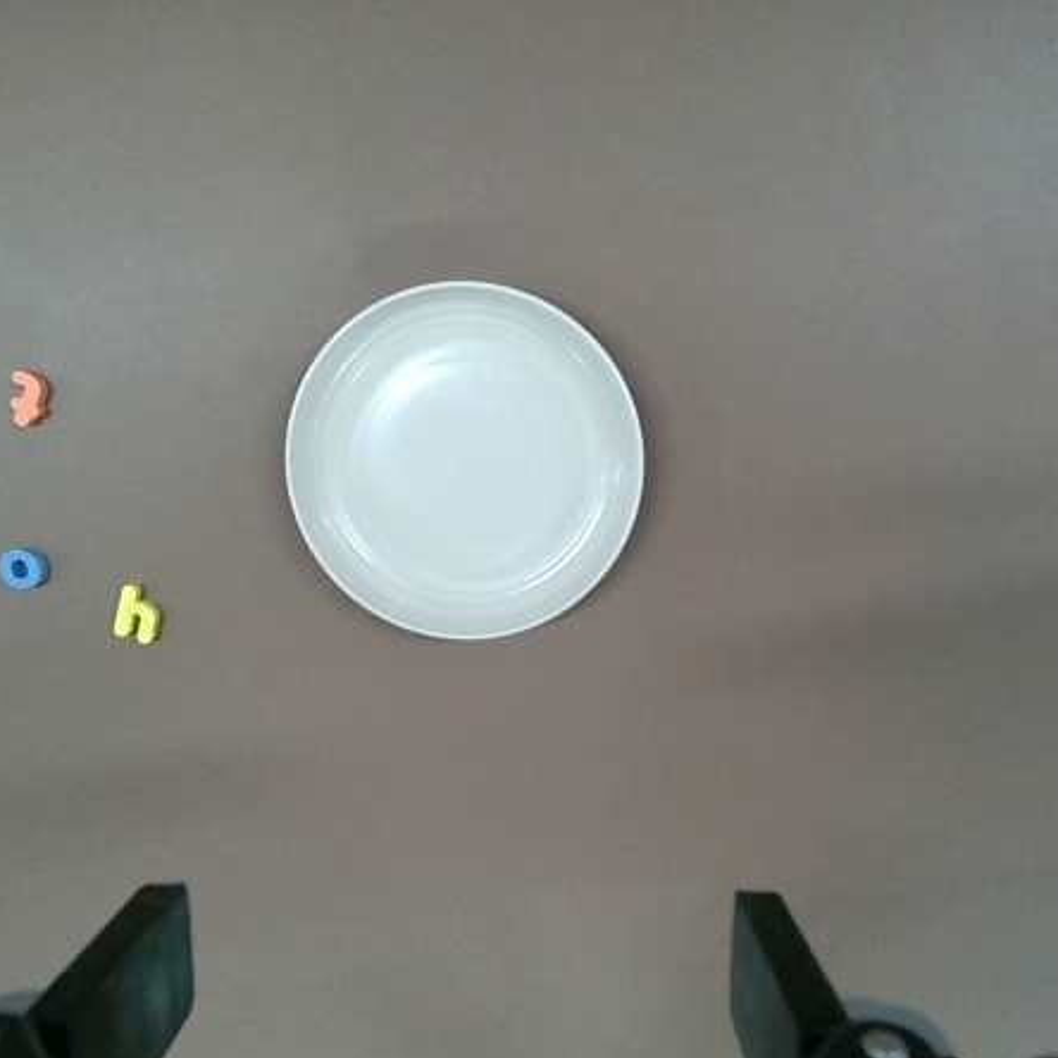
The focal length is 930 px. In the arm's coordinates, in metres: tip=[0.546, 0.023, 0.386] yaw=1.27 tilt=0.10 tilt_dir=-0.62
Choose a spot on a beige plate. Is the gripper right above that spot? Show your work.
Beige plate: at (463, 463)
Where the gripper would land: (526, 537)
Error right in the image ≈ -0.035 m
Error up in the image ≈ 0.043 m
Image right, in the arm's axes = (cos(yaw), sin(yaw)) = (cos(1.27), sin(1.27)) = (0.296, 0.955)
Image up, in the arm's axes = (-sin(yaw), cos(yaw)) = (-0.955, 0.296)
Move = error right × image right + error up × image up = -0.035 × (0.296, 0.955) + 0.043 × (-0.955, 0.296) = (-0.051, -0.021) m
New position = tip + move = (0.546, 0.023) + (-0.051, -0.021) = (0.495, 0.002) m
Distance to move = √((-0.051)² + (-0.021)²) = 0.055 m
Lined up (within 0.02 m)? 0.055 ≥ 0.02, so no
